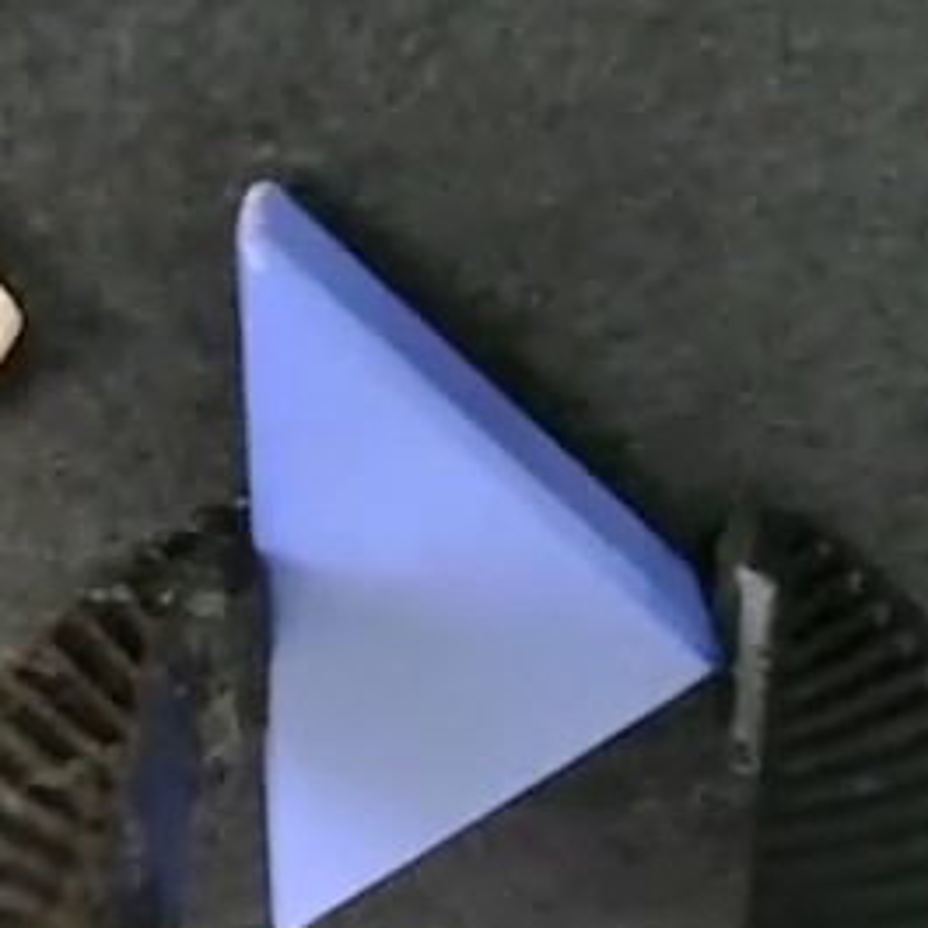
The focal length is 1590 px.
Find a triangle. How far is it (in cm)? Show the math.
Position in the image: (478, 611)
Opposite edges: (263, 560), (658, 541)
Size in pixels = sqrt((658 - 263)**2 + (560 - 541)**2) = 395 px
True size ~ 3.0 cm
Depth = focal length * true size / size in pixels = 1590 * 3.0 / 395 = 12.1 cm
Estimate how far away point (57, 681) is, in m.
0.106
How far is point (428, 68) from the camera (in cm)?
10.5
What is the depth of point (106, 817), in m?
0.096
